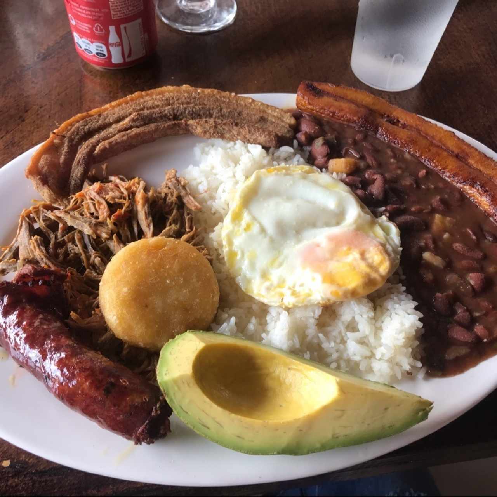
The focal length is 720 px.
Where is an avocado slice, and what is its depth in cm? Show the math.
Position in the image: (276, 398)
Edge pixels: (157, 374), (425, 418)
Size in pixels = √((425 − 157)² + (418 − 374)²) = 272 px
True size ≈ 13.7 cm
Distance from the camera = focal length × true size ÷ size in pixels = 720 × 13.7 ÷ 272 = 36.3 cm
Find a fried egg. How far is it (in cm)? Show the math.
Position in the image: (306, 239)
Edge pixels: (224, 219), (398, 261)
Size in pixels = √((398 − 224)² + (261 − 219)²) = 179 px
True size ≈ 11.0 cm
Distance from the camera = focal length × true size ÷ size in pixels = 720 × 11.0 ÷ 179 = 44.2 cm
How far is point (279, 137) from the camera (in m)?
0.510
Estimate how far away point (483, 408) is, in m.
0.420
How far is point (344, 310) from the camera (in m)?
0.442
